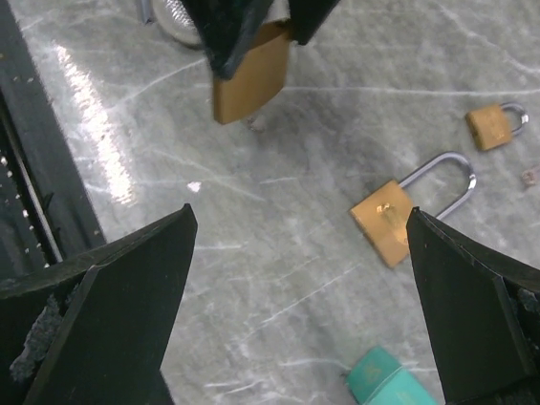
<question>Edge to edge, how wide is the brass padlock at (491, 130)? Tell me briefly.</question>
<answer>About 0.036 m across.</answer>
<question>Tell me the distance from the camera to the brass padlock at (491, 130). Tell me briefly.</question>
<answer>0.329 m or so.</answer>
